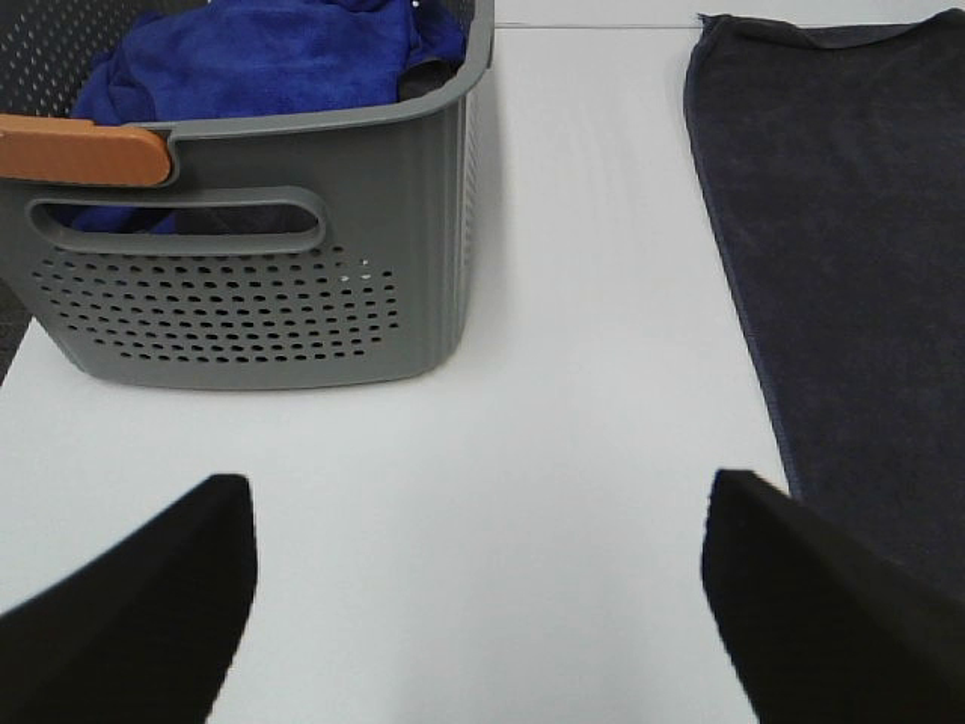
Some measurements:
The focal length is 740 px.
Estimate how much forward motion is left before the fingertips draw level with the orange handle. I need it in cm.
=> Roughly 18.4 centimetres.
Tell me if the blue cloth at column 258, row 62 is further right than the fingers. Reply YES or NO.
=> NO.
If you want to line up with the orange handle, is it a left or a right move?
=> Left.
